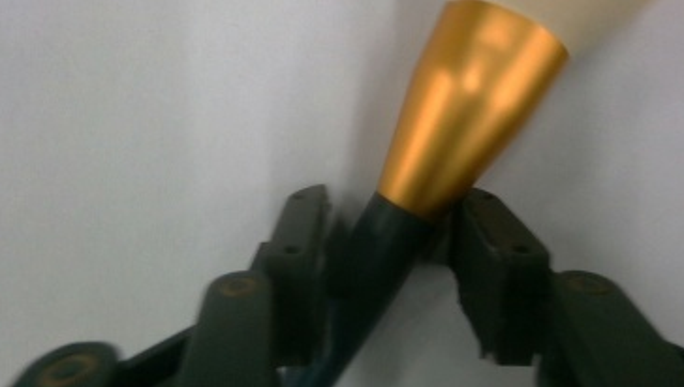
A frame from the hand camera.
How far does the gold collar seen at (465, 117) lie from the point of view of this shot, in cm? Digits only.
7.8

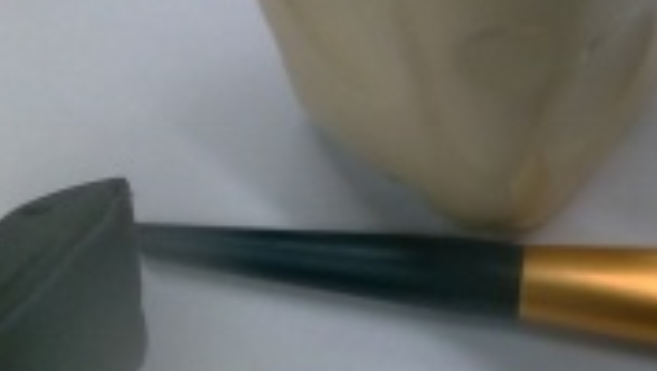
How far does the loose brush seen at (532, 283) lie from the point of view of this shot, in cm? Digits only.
17.5

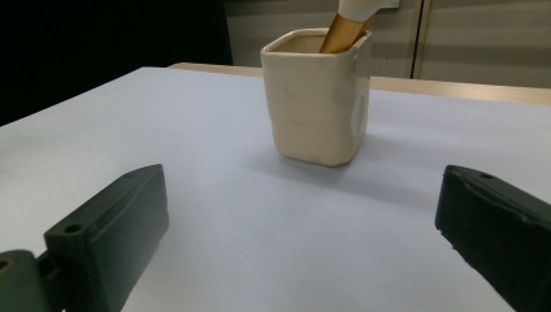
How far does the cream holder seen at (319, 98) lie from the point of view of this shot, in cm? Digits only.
22.7

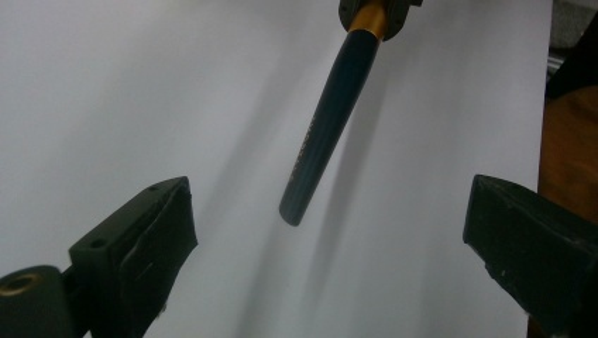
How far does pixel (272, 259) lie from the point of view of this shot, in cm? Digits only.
17.4

